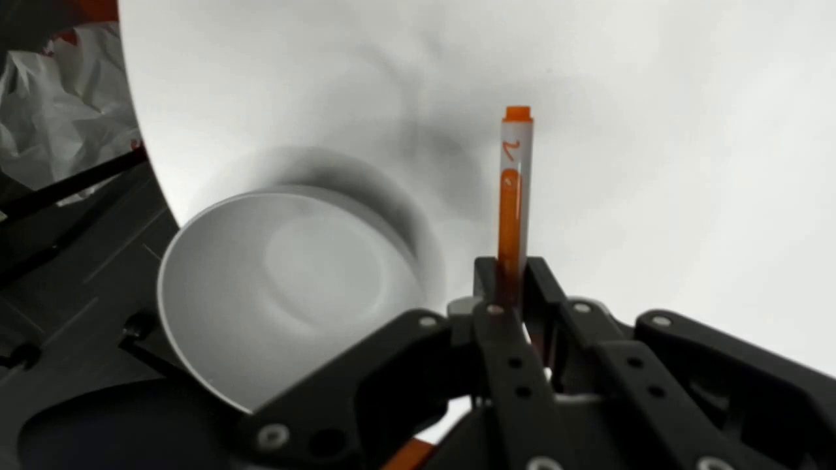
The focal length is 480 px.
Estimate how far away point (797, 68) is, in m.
0.270
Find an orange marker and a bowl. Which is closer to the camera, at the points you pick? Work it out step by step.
Orange marker: pixel (512, 209), depth ≈ 15.3 cm
Bowl: pixel (300, 294), depth ≈ 36.0 cm
Depths: 15.3 < 36.0
Closer: orange marker
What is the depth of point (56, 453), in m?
0.929
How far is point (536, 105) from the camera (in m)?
0.293
